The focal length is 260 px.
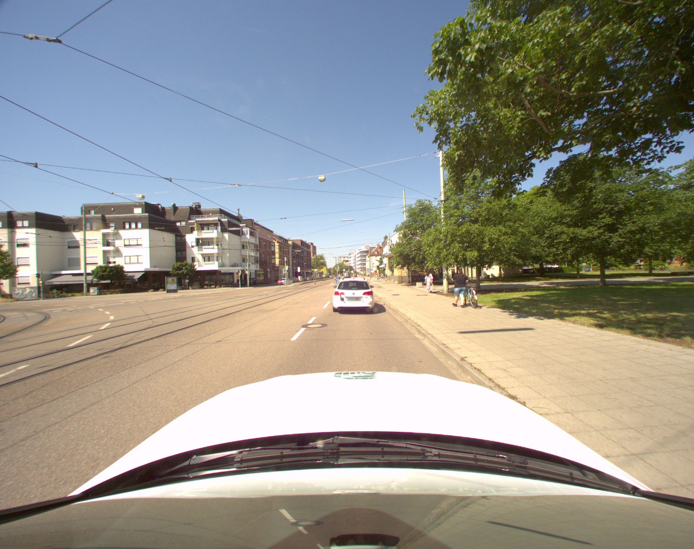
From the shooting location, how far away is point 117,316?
1256 cm

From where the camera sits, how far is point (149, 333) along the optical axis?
319 inches

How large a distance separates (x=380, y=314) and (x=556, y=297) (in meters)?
7.88

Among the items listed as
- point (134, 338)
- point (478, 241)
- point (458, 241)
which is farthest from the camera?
point (458, 241)

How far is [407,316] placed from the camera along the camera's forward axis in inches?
347

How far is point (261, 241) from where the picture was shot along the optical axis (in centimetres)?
6473

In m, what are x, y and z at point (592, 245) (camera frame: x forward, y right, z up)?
(16.29, 15.07, 1.69)

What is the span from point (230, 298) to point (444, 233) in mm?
17481

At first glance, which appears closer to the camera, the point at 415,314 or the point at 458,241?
the point at 415,314

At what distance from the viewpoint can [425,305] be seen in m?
11.1

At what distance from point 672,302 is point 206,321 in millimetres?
16310

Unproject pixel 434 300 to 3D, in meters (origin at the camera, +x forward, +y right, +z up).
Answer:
(13.39, 4.27, -1.37)

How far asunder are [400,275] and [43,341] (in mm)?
31878

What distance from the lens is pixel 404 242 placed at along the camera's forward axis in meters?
28.4

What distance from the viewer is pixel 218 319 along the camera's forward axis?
414 inches

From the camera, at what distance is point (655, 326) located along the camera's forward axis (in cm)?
554

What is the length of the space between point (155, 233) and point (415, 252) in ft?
141

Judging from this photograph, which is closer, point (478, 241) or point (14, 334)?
point (14, 334)

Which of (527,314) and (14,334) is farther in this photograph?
(14,334)

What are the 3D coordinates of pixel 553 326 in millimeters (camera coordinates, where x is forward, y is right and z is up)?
(5935, 4605, -1201)

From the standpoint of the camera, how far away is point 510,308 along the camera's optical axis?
29.3 ft

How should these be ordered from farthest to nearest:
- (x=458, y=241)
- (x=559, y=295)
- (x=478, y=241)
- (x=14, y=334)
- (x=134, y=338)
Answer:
(x=458, y=241) > (x=478, y=241) > (x=559, y=295) > (x=14, y=334) > (x=134, y=338)

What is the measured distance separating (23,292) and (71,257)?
930 centimetres
